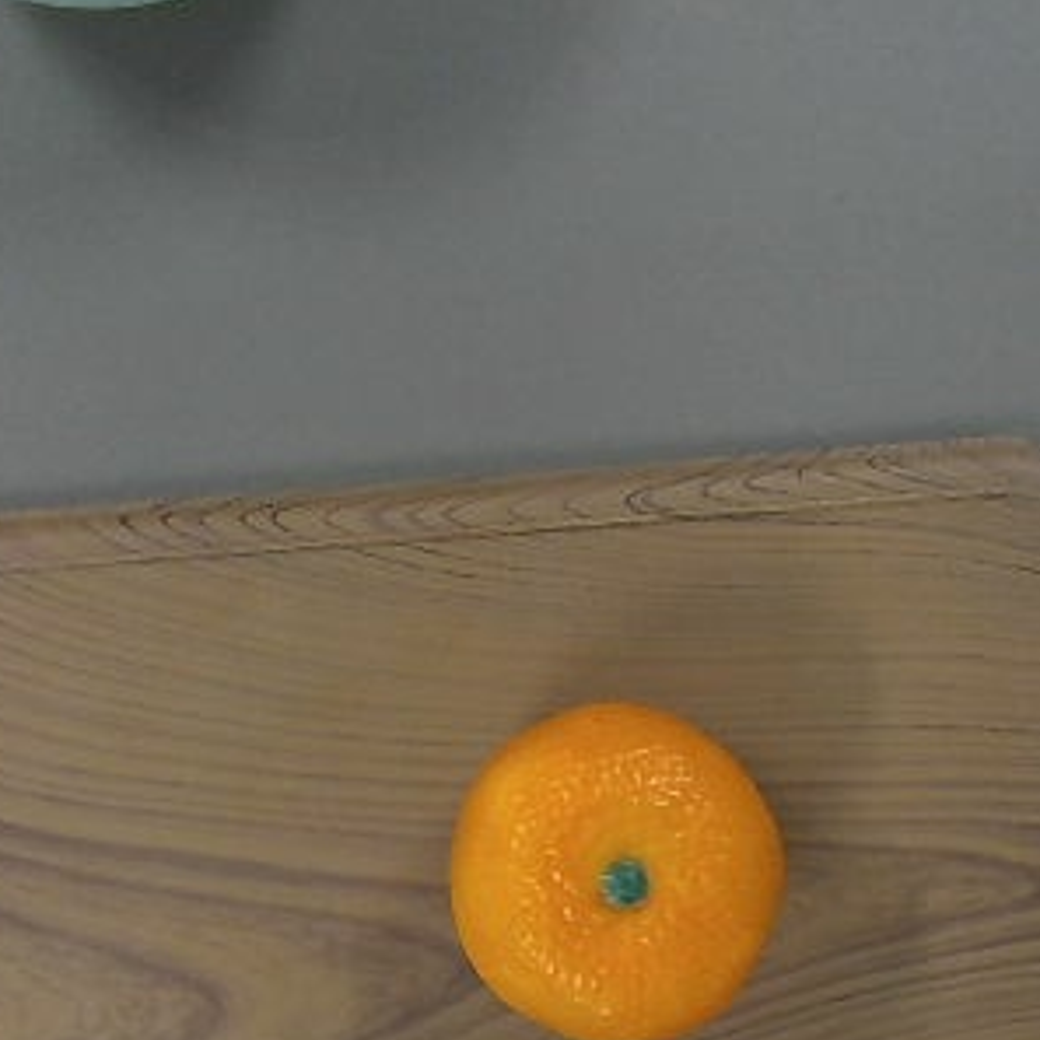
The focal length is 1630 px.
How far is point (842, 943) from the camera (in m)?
0.37
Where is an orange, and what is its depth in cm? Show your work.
Location: (614, 856)
Endpoints: (540, 1022), (689, 724)
Span in the image = sqrt((689 - 540)^2 + (1022 - 724)^2) = 333 px
Physical span ≈ 6.7 cm
Depth = focal length * physical span / span in the image = 1630 * 6.7 / 333 = 32.8 cm
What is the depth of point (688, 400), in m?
0.39
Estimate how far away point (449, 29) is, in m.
0.39
